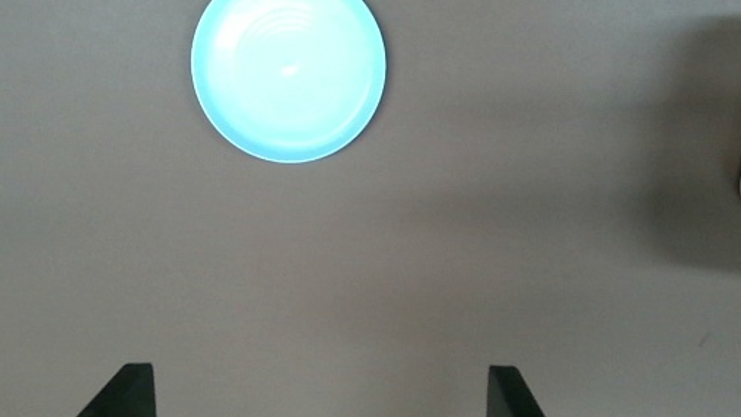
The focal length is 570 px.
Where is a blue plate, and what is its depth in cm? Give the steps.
Position in the image: (288, 45)
Edge pixels: (191, 64), (385, 64)
Span in pixels = 385 - 191 = 194 px
Physical span ≈ 18.7 cm
Distance from the camera = focal length * physical span / span in pixels = 570 * 18.7 / 194 = 54.9 cm
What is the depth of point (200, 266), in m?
0.604
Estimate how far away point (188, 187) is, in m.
0.585
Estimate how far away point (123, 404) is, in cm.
12.9
